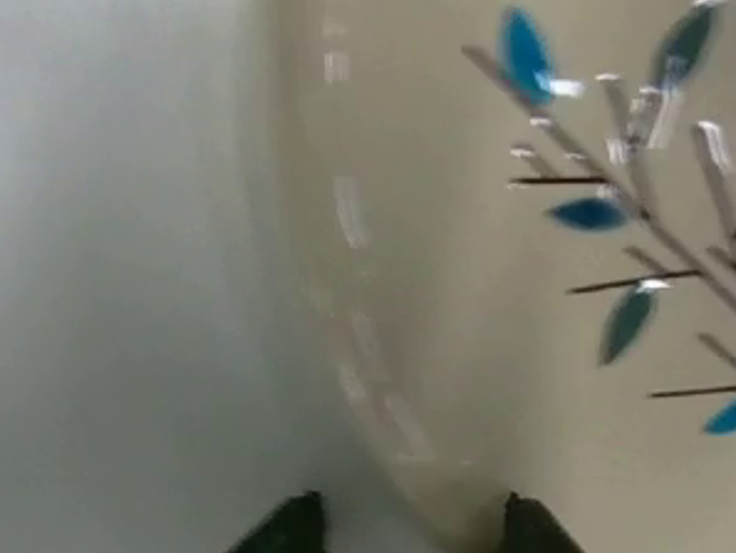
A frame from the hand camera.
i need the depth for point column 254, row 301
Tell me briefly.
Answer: The z-distance from the camera to point column 254, row 301 is 13.6 cm.
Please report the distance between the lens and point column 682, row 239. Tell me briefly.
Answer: Looking through the camera, point column 682, row 239 is about 13.8 cm away.
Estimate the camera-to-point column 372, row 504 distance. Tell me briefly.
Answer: The distance from the camera to point column 372, row 504 is 14.5 cm.
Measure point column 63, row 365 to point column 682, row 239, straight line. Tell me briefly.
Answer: Between point column 63, row 365 and point column 682, row 239, the distance is 8.8 cm.
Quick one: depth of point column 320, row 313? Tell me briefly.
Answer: The distance from the camera to point column 320, row 313 is 13.4 cm.
